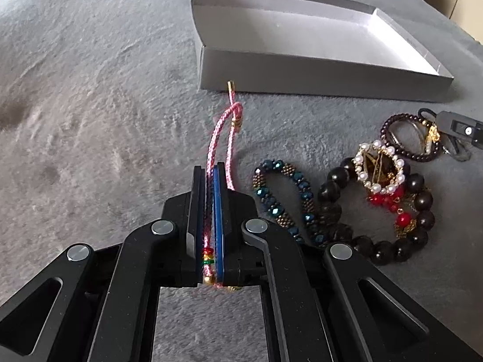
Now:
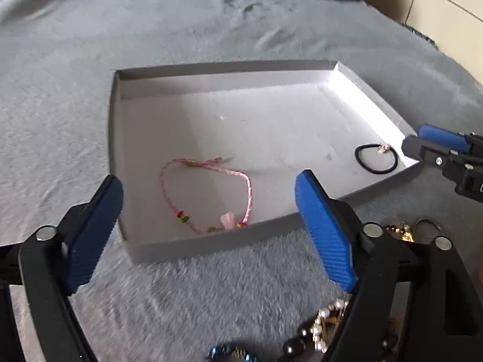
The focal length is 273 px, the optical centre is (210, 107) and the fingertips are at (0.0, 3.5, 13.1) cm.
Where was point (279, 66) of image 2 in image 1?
[327, 0]
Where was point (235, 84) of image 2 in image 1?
[290, 8]
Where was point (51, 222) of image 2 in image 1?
[129, 62]
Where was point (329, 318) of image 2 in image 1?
[369, 150]
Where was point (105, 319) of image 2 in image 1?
[165, 129]
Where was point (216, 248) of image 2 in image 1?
[271, 91]
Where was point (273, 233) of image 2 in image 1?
[319, 93]
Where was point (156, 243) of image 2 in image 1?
[231, 53]
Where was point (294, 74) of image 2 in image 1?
[339, 10]
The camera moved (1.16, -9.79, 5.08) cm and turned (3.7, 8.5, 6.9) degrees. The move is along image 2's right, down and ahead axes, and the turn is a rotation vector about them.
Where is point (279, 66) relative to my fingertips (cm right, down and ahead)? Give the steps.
Same point in image 1: (327, 0)
Lens distortion: too large to triangulate
Depth by eye ~ 32.5 cm
Right of the camera ~ 8.5 cm
Down from the camera ~ -5.0 cm
From the fingertips = (right, down, depth) - fingertips = (8.5, -5.0, 32.5) - (0.0, 3.5, 13.1) = (8.5, -8.5, 19.4) cm
Between the fingers? no
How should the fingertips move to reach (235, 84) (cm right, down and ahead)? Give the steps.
Same point in image 1: (290, 8)
Lens distortion: too large to triangulate
Depth by eye ~ 31.8 cm
Right of the camera = (x - centre x) * depth / focal length = (235 - 210) * 31.8 / 273 = 2.9 cm
Down from the camera = (y - centre y) * depth / focal length = (84 - 107) * 31.8 / 273 = -2.7 cm
From the fingertips = (right, down, depth) - fingertips = (2.9, -2.7, 31.8) - (0.0, 3.5, 13.1) = (2.9, -6.2, 18.7) cm
Between the fingers? no
